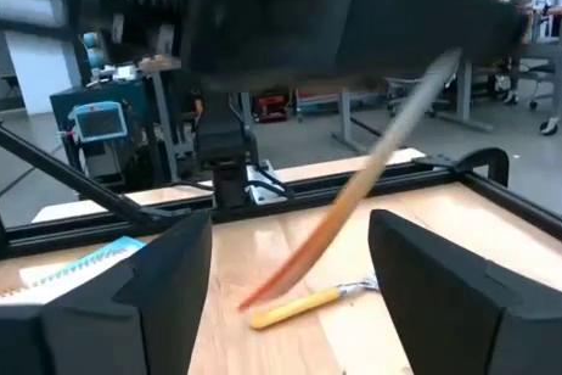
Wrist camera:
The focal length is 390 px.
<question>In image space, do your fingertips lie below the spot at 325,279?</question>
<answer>No.</answer>
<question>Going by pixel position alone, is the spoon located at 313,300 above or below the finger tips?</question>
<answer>The spoon located at 313,300 appears below the finger tips in the image.</answer>
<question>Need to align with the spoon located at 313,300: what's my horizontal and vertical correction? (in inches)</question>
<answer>2.0 inches right and 8.6 inches down in the gripper's own frame.</answer>
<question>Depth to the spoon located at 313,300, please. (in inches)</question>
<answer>15.6 inches.</answer>
